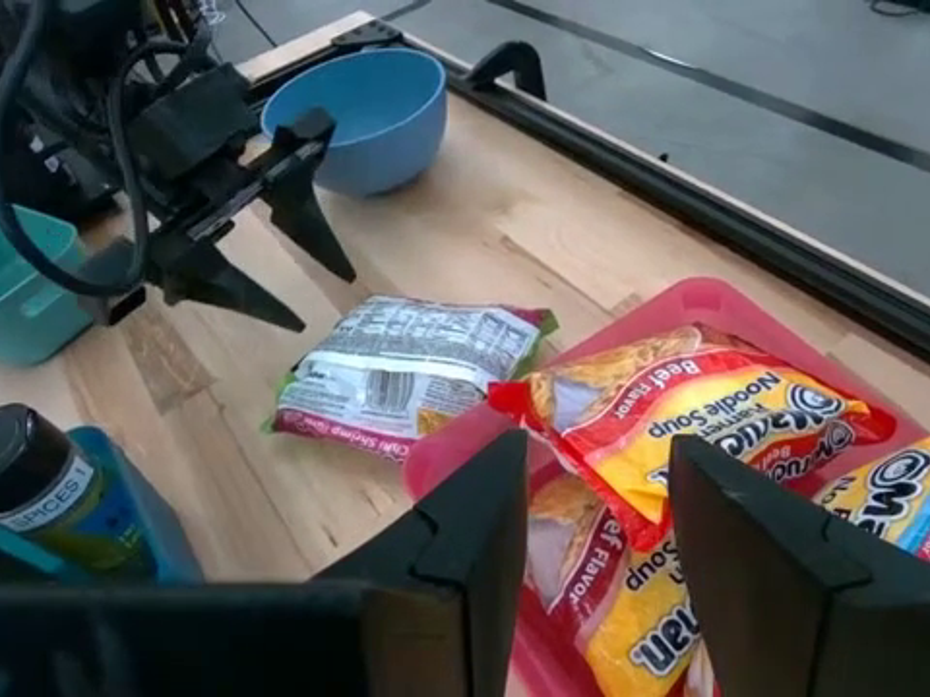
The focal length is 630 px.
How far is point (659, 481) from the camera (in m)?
0.228
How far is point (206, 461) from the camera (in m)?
0.378
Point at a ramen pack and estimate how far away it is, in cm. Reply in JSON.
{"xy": [686, 380], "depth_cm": 27.5}
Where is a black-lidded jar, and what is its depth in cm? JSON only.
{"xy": [10, 471], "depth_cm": 25.9}
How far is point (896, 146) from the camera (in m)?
1.876
